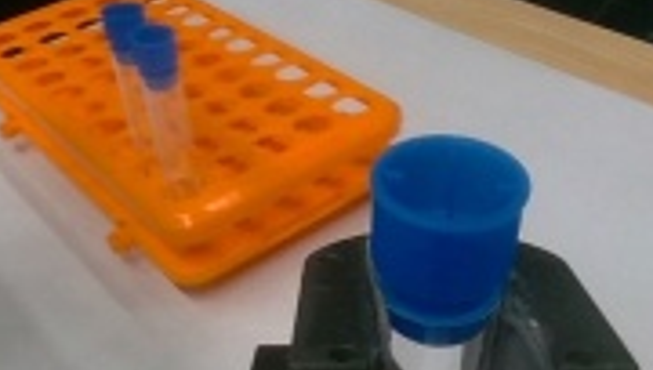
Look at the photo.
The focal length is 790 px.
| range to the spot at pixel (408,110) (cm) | 44.5 |
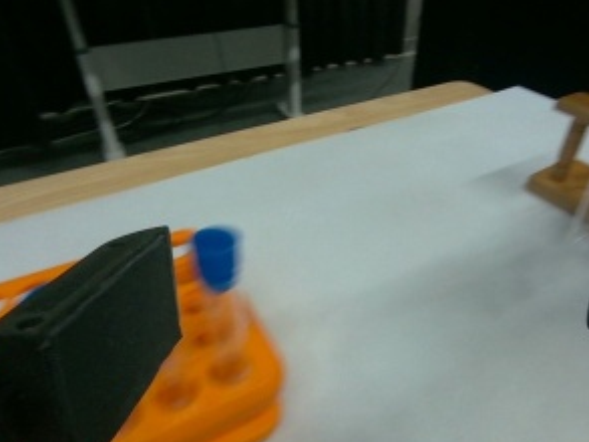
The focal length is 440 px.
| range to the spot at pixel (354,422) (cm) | 21.4 |
